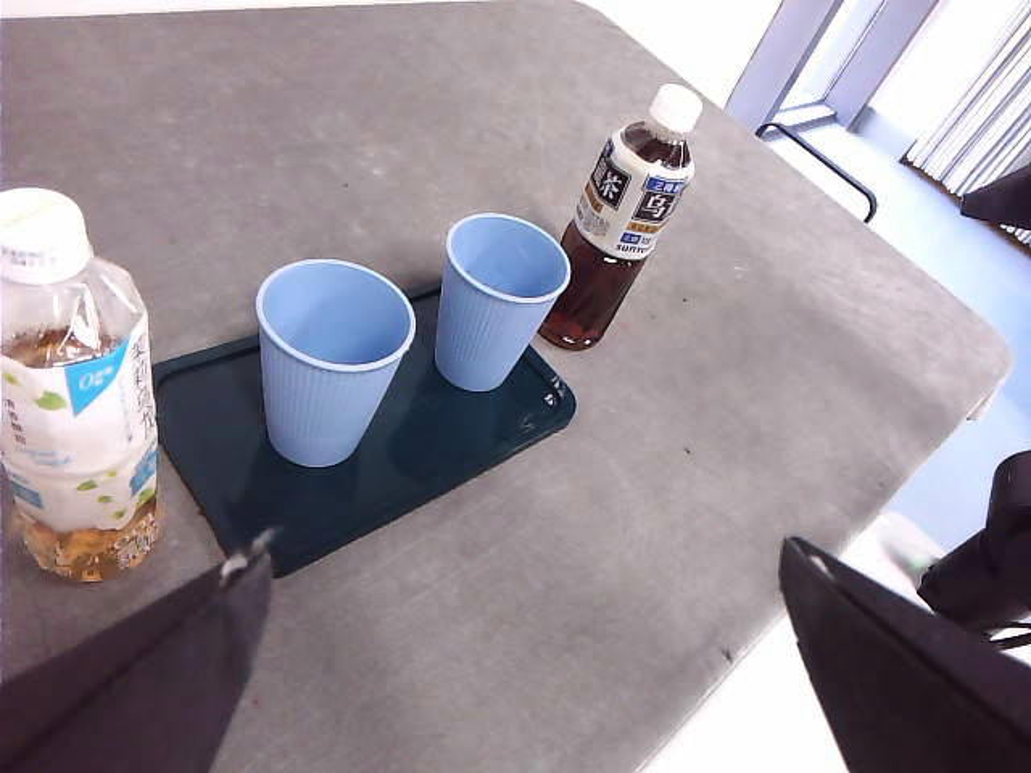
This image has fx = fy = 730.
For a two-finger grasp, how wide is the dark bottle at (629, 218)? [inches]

About 2.5 inches.

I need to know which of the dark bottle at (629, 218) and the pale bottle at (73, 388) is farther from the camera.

The dark bottle.

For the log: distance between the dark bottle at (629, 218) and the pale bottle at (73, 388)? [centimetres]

About 35.5 centimetres.

